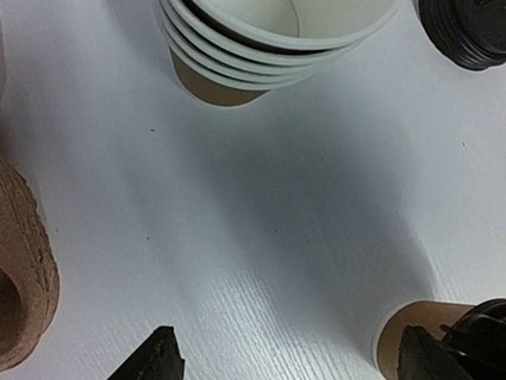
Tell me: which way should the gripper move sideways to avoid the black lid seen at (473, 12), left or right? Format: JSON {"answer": "left"}
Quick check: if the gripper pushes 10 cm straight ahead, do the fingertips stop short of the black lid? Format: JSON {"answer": true}
